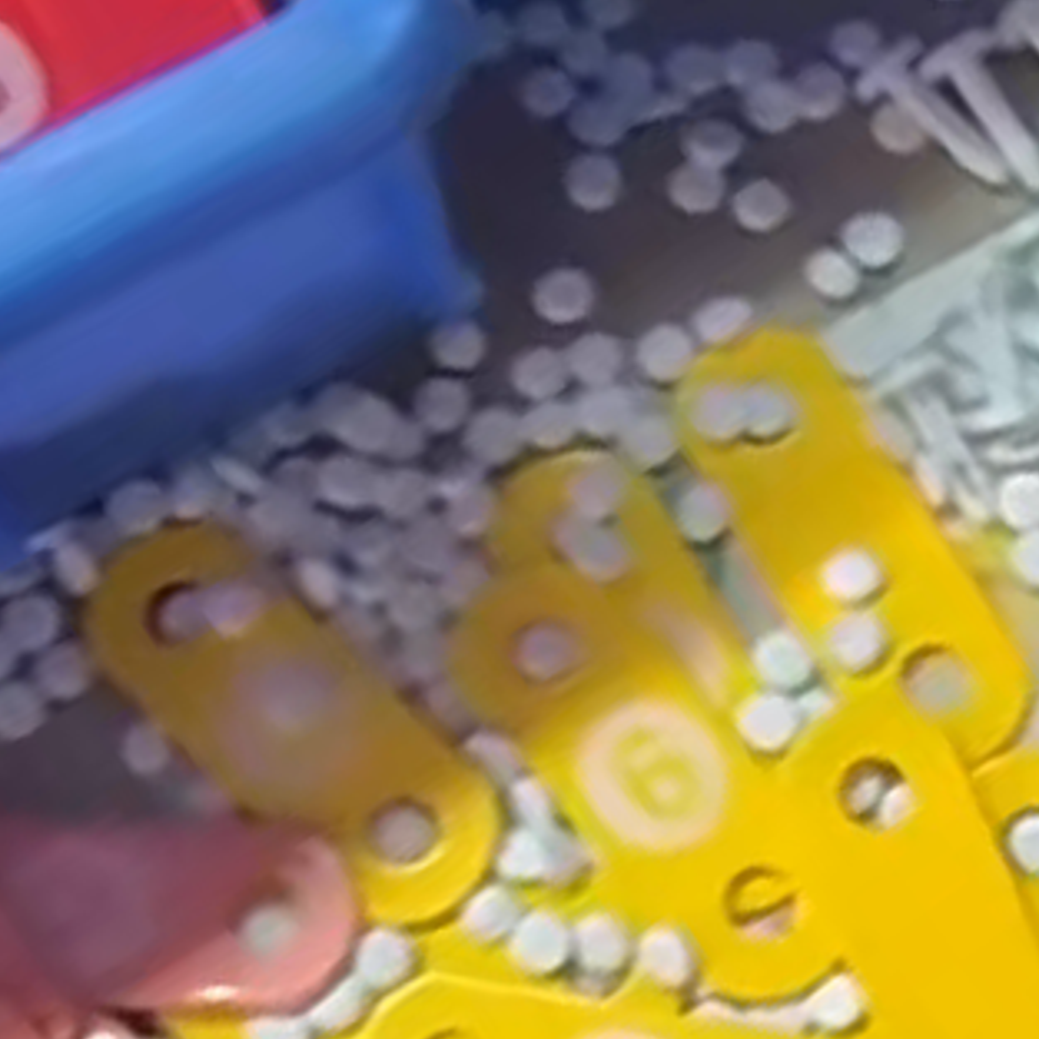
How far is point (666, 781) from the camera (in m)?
0.28
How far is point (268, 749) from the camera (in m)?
0.28
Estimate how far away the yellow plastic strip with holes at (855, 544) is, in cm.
28.7
